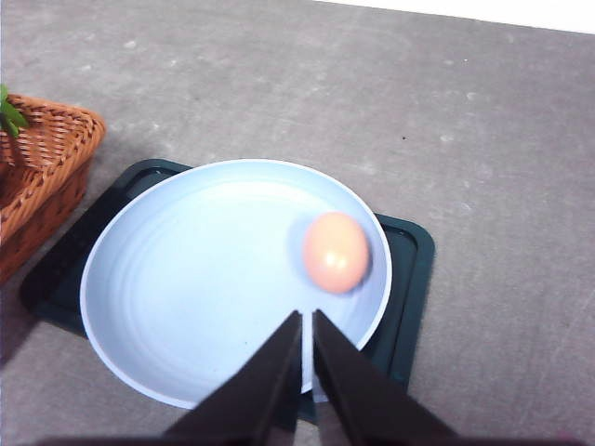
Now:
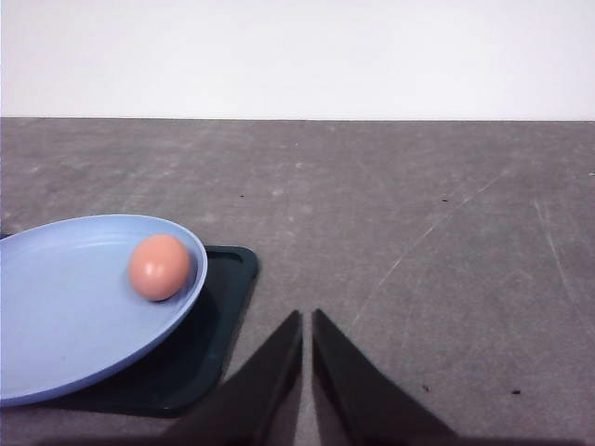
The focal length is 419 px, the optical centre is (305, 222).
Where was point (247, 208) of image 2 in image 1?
[412, 158]
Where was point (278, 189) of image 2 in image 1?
[447, 132]
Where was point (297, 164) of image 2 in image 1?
[469, 95]
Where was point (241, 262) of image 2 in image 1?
[416, 246]
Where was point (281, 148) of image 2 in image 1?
[446, 64]
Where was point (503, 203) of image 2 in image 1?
out of view
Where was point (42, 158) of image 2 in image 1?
[178, 47]
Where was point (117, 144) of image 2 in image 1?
[254, 35]
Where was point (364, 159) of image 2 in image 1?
[556, 98]
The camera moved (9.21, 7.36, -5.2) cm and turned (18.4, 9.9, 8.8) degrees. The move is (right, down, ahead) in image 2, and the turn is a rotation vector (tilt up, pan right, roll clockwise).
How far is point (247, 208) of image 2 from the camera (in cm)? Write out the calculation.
Match in image 1: (412, 158)
Lens distortion: small
Corrected for the turn = (412, 158) rotated by (-18.4, -9.9, -8.8) degrees = (337, 284)
Shift in x = 337 − 247 = 90 px
Pixels from centre = 337 − 305 = 32 px
Depth = (focal length × move right − pixels from centre × move ahead) / shift = (419 × 9.21 − 32 × (-5.2)) / 90 = (3858.99 − (-166.4)) / 90 = 4025.39 / 90 = 44.7 cm
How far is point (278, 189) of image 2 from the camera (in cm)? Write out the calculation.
Match in image 1: (447, 132)
Lens distortion: small
Corrected for the turn = (447, 132) rotated by (-18.4, -9.9, -8.8) degrees = (363, 255)
Shift in x = 363 − 278 = 85 px
Pixels from centre = 363 − 305 = 58 px
Depth = (focal length × move right − pixels from centre × move ahead) / shift = (419 × 9.21 − 58 × (-5.2)) / 85 = (3858.99 − (-301.6)) / 85 = 4160.59 / 85 = 48.9 cm
